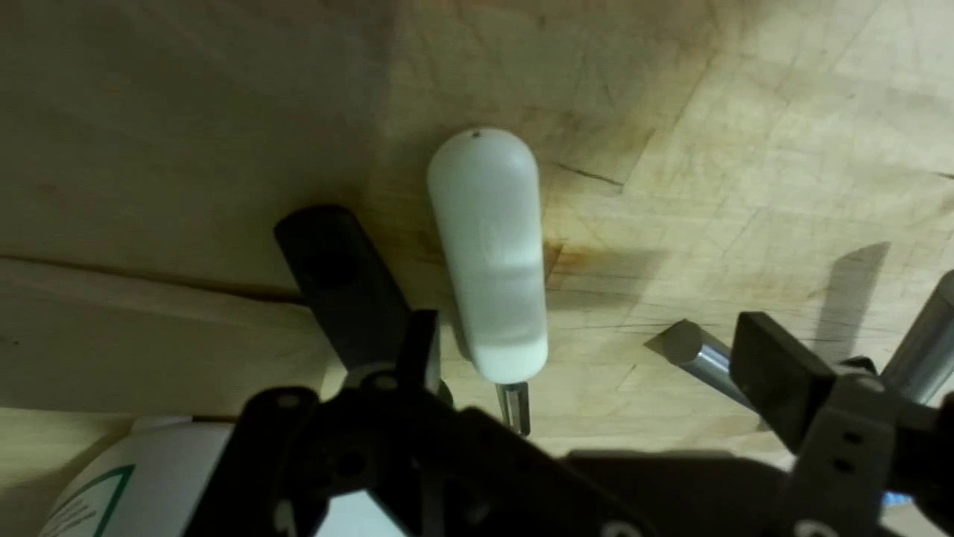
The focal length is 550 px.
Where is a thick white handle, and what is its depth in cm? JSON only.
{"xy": [481, 172], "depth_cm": 13.7}
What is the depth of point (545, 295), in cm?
19.9
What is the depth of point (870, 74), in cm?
14.7
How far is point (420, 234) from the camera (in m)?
0.17
